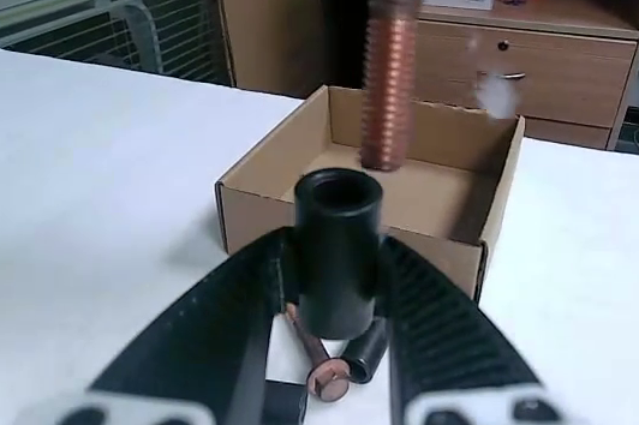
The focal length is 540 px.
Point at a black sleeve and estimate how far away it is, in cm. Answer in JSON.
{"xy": [339, 258], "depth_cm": 12.1}
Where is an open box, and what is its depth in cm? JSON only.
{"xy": [257, 205], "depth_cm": 30.3}
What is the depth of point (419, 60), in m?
1.216
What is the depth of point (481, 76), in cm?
118.7
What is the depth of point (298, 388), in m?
0.234
